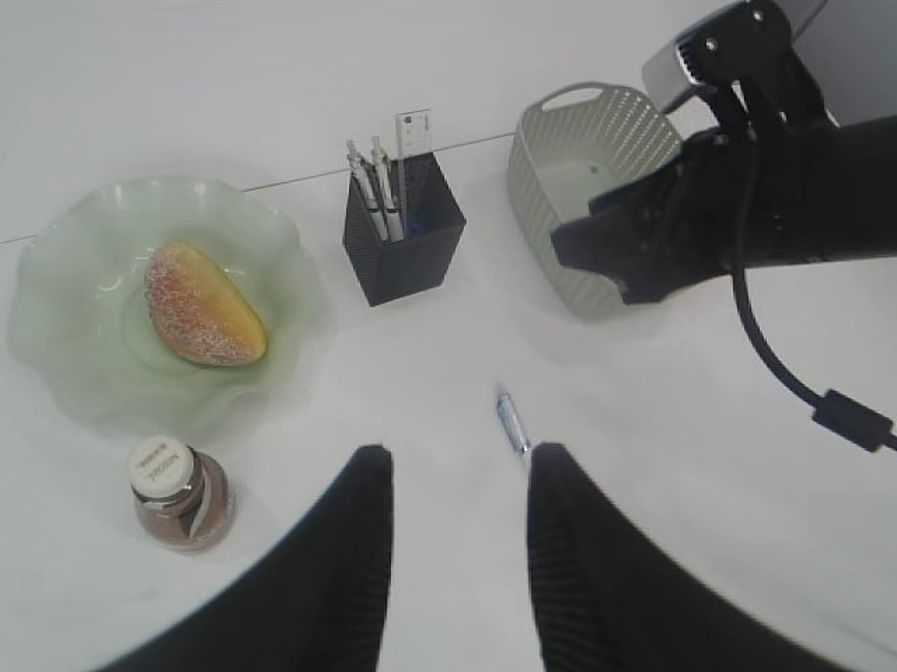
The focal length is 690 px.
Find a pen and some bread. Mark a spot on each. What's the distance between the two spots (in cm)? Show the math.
Pen: at (356, 161), depth ≈ 53.4 cm
Bread: at (201, 314), depth ≈ 51.9 cm
Offset in the image plane ≈ 16.5 cm
Depth offset = 53.4 - 51.9 = 1.5 cm
Distance = √(offset in the image plane² + depth offset²) = √(16.5² + 1.5²) = 16.6 cm
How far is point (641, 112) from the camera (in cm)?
68.7
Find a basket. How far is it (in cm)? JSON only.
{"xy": [580, 150], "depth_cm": 73.4}
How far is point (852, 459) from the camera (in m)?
0.653
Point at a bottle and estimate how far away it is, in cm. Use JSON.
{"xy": [182, 490], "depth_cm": 38.4}
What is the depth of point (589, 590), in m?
0.076
